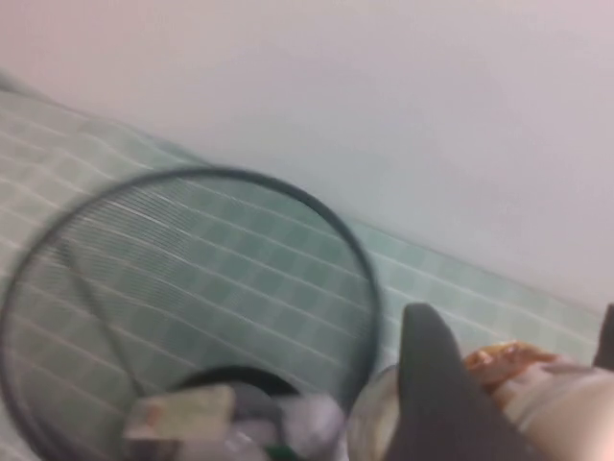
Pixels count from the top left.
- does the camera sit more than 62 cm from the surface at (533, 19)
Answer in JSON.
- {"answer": false}
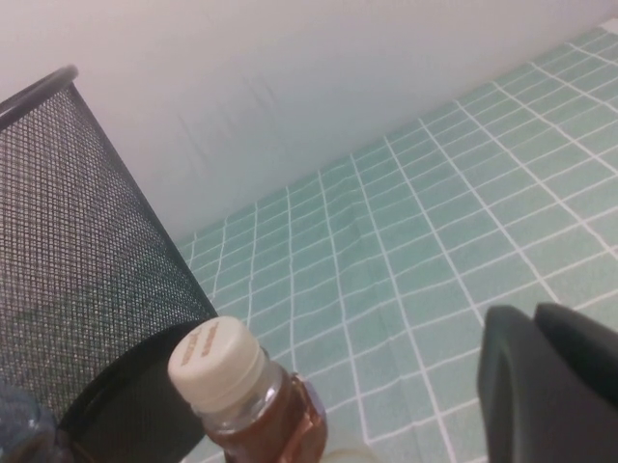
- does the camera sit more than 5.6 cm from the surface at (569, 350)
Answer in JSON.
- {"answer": true}
